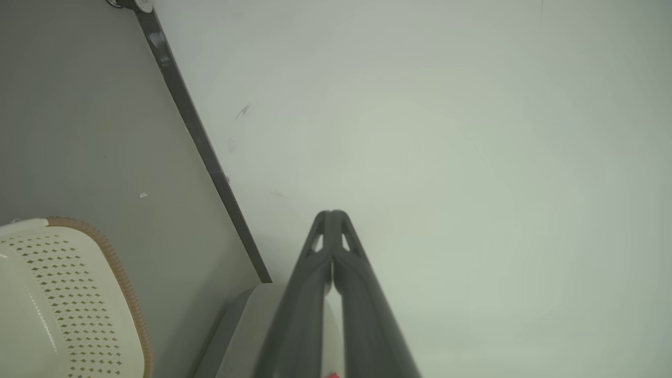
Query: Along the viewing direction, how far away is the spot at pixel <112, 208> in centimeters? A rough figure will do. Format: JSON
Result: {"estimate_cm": 47}
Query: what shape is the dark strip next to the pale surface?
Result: long, thin and straight
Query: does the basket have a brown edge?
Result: yes, along part of its rim
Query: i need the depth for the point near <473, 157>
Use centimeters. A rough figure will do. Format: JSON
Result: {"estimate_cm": 67}
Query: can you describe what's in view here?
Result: a dark grey gripper points into the scene from the bottom, in front of a big plain pale surface with a few scuff marks. a dark strip runs diagonally between it and a grey area on the left. there's a cream basket with holes in the lower left, and a rounded pale object partly hidden behind the gripper.
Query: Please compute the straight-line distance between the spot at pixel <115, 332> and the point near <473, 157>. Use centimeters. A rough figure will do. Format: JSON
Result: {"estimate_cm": 80}
